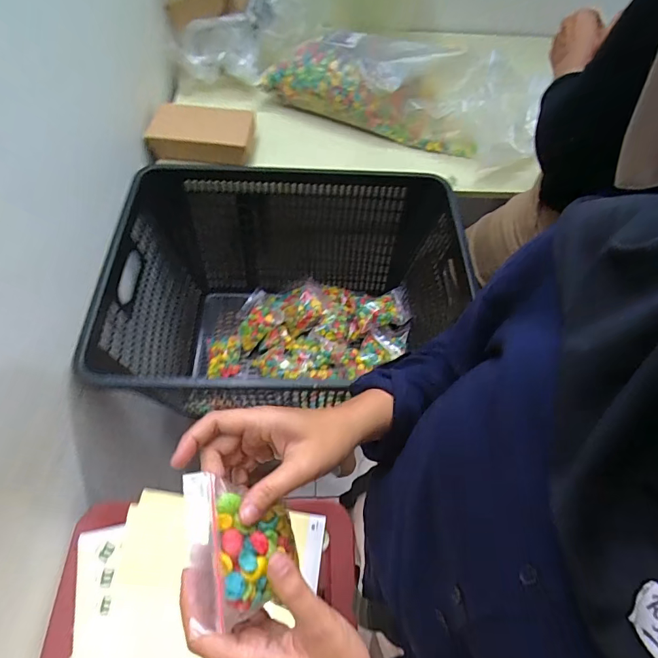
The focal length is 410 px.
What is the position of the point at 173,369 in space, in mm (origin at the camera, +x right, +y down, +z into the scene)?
(-297, 77, 787)

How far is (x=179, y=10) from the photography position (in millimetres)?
864

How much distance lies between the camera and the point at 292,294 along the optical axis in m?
0.972

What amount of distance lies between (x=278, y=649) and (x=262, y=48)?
1.016m

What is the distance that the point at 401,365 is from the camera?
411 millimetres

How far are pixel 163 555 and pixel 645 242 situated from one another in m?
0.622

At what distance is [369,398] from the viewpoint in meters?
0.345

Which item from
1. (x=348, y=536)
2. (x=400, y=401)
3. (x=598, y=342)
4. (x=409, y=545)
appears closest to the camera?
(x=598, y=342)

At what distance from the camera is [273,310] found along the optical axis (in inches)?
35.83

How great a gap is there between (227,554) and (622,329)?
0.246 m

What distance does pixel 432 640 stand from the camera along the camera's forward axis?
0.291 metres

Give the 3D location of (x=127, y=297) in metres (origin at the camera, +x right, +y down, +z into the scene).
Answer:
(-0.332, -0.051, 0.683)

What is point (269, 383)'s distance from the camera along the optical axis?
0.541m

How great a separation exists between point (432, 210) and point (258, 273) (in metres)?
0.414

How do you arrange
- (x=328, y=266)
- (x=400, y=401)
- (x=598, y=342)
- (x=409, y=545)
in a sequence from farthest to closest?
(x=328, y=266) → (x=400, y=401) → (x=409, y=545) → (x=598, y=342)

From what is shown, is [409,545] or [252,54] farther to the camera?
[252,54]

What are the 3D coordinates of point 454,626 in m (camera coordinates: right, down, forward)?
(0.080, 0.190, 0.264)

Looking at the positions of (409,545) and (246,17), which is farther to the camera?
(246,17)

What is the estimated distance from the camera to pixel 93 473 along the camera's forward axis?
0.804 meters

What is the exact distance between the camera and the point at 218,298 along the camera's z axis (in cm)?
98.9

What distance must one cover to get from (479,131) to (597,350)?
0.785 metres

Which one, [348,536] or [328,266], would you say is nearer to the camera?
[348,536]

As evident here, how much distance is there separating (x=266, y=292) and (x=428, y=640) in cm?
79.4
